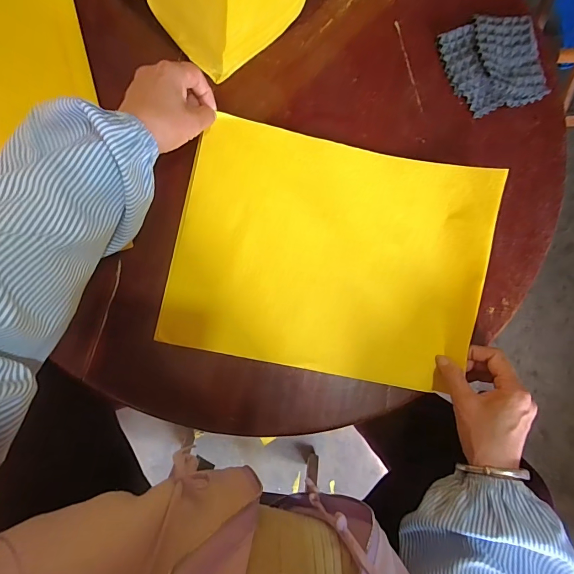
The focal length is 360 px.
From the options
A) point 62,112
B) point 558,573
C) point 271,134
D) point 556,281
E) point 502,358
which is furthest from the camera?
point 556,281

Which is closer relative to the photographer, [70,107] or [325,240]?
[70,107]

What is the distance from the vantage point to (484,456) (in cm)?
34.8

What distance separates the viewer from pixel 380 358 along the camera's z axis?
42.9 centimetres

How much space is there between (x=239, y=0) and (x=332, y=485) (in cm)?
95.2

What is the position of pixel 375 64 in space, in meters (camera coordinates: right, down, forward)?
(0.113, -0.283, 0.459)

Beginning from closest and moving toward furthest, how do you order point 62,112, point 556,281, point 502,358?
point 62,112
point 502,358
point 556,281

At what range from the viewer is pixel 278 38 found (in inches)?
17.61

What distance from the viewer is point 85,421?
1.275 feet

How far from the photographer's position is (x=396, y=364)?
0.430 metres

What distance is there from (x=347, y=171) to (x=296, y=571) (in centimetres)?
38.9

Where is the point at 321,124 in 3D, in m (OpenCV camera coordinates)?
(0.043, -0.201, 0.446)

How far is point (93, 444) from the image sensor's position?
395 millimetres

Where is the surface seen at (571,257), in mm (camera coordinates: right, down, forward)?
(786, -83, 997)

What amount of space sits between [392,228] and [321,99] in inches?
7.25

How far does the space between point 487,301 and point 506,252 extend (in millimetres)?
68

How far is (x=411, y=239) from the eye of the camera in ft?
1.425

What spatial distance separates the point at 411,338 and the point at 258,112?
33.3 centimetres

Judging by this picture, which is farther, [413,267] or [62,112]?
[413,267]

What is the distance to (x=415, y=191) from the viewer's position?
43.7 cm

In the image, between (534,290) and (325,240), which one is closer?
(325,240)

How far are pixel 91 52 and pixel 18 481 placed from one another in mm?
464

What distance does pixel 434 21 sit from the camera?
464 mm
